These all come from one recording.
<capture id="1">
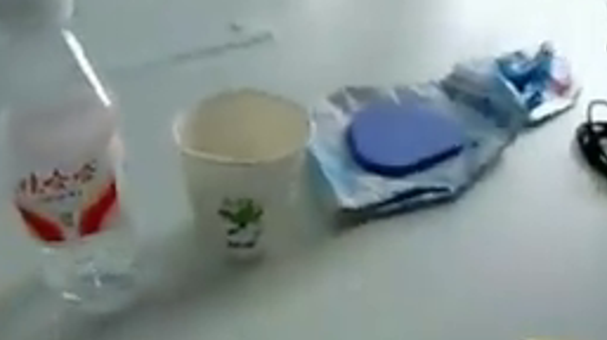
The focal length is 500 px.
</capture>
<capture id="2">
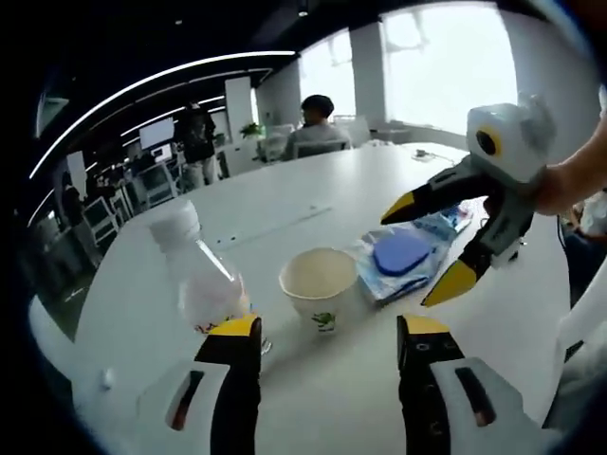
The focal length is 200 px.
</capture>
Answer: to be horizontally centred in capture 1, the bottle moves right.
